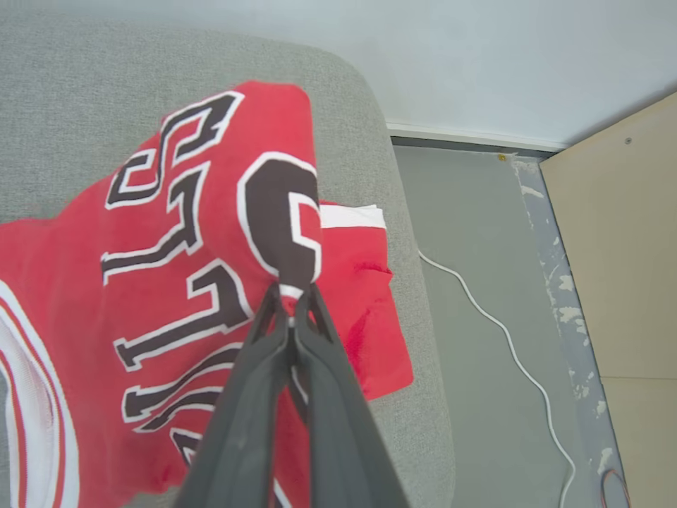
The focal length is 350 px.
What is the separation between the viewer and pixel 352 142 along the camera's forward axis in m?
0.36

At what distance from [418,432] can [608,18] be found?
65.8 centimetres

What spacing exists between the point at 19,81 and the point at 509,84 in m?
0.71

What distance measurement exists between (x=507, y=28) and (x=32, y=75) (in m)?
0.60

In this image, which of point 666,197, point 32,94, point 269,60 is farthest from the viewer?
point 666,197

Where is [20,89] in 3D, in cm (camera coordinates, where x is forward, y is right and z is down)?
(22.9, -22.8, -12.0)

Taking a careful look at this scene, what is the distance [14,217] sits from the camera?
0.20 metres

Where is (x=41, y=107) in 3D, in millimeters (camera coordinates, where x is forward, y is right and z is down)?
(231, -212, -106)

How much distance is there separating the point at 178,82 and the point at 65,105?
3.51 inches

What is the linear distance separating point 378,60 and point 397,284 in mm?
395

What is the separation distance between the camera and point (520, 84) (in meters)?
0.67

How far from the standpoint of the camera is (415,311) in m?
0.33

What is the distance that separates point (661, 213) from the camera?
0.73 meters

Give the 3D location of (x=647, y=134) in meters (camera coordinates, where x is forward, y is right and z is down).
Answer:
(0.760, 0.628, -0.242)

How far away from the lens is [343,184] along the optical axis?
1.099 ft

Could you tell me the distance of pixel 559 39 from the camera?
0.58m

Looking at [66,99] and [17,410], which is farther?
[66,99]

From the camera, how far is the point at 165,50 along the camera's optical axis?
0.30 metres

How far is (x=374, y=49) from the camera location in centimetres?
53.4

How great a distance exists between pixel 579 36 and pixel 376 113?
42.0cm

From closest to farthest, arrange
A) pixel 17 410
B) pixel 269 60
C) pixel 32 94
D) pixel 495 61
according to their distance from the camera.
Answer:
pixel 17 410 < pixel 32 94 < pixel 269 60 < pixel 495 61

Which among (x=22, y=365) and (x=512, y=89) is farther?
(x=512, y=89)

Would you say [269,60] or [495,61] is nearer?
[269,60]
